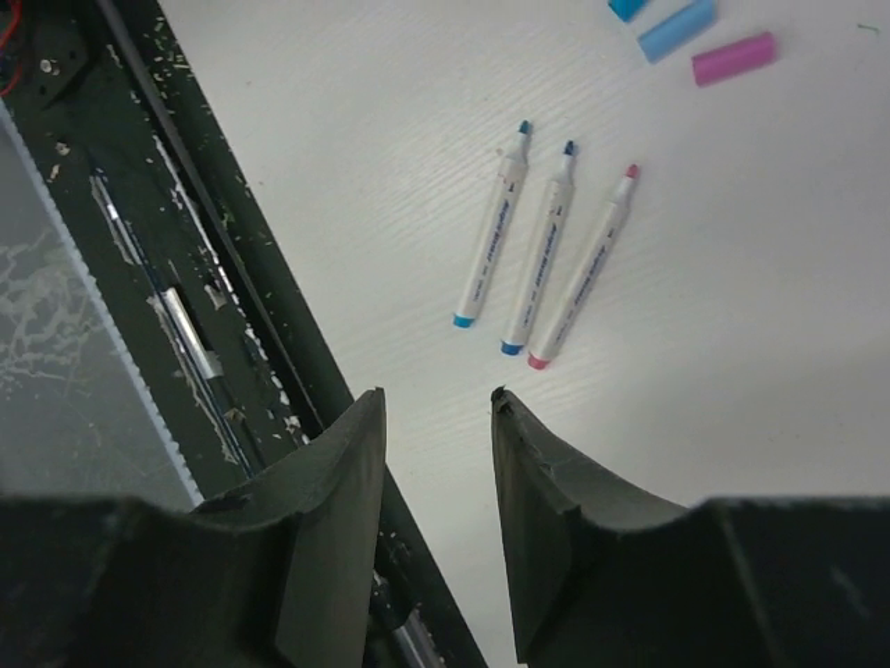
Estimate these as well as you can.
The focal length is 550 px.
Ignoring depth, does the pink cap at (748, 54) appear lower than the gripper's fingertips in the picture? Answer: No.
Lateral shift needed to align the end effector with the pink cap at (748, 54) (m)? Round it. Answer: Around 0.13m to the right.
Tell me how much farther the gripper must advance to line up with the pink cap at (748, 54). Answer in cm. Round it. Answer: Around 15cm to go.
